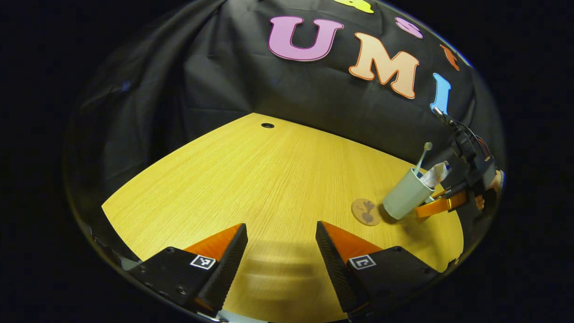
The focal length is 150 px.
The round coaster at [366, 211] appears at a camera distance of 27.7 cm.
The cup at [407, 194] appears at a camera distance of 20.8 cm.
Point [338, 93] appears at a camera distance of 52.9 cm.
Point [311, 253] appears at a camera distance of 18.4 cm.
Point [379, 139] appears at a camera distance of 60.1 cm.
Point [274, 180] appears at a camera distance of 31.5 cm.
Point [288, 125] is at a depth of 62.4 cm.
